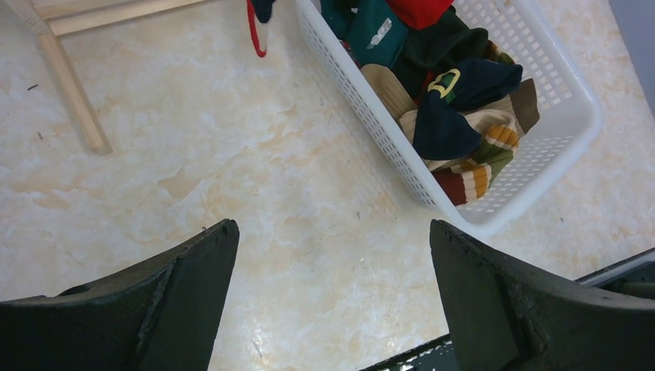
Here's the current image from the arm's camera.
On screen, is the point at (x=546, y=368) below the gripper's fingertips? yes
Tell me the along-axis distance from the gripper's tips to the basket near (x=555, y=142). 217 millimetres
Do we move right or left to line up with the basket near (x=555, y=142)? right
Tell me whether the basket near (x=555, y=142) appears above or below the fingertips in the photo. above
